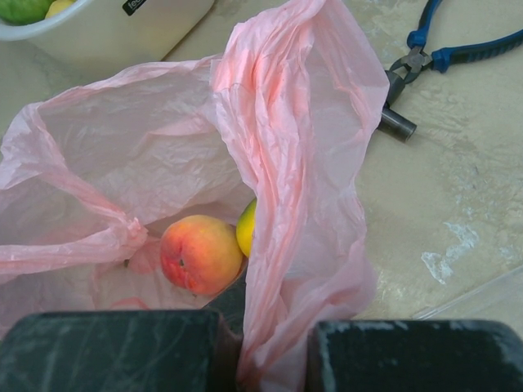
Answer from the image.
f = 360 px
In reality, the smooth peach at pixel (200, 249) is 7.7 cm wide.
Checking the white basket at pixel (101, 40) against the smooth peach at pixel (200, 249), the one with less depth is the smooth peach.
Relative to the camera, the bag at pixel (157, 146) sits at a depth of 30.1 cm.
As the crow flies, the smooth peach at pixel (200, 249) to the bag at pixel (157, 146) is 9.7 cm.
